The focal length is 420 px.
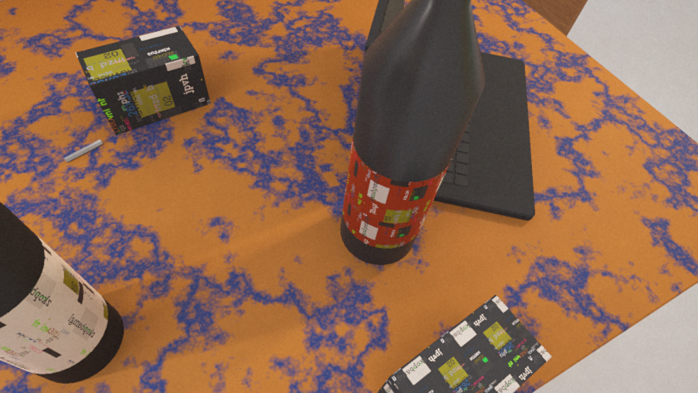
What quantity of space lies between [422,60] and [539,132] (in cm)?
41.6

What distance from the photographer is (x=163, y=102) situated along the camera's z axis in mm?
538

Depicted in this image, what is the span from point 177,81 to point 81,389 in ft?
1.15

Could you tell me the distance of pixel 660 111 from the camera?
2035 millimetres

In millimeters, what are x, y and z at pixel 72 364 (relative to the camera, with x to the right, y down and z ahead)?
(-227, 138, 344)

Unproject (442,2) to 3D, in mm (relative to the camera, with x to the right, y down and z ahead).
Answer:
(54, -113, 244)

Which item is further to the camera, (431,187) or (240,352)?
(240,352)

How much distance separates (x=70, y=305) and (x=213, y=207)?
198 millimetres

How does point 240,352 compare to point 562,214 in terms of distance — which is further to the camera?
point 562,214

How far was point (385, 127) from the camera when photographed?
0.30m

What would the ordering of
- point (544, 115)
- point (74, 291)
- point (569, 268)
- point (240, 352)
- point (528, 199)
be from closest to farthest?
point (74, 291)
point (240, 352)
point (569, 268)
point (528, 199)
point (544, 115)

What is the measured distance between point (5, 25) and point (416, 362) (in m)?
0.76

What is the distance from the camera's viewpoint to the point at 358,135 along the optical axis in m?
0.34

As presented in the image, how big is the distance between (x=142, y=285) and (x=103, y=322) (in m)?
0.07

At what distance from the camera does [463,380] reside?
33.5 centimetres

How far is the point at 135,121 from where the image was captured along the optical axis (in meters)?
0.54

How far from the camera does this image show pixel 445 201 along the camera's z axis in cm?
51.6

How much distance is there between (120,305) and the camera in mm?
416

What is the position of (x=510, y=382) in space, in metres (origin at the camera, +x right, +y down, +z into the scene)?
(0.130, 0.150, 0.337)

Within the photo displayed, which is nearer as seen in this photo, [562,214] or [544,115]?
[562,214]

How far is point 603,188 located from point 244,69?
53.3cm

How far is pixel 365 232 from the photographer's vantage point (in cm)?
41.8

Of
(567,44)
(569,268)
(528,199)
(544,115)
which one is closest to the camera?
(569,268)
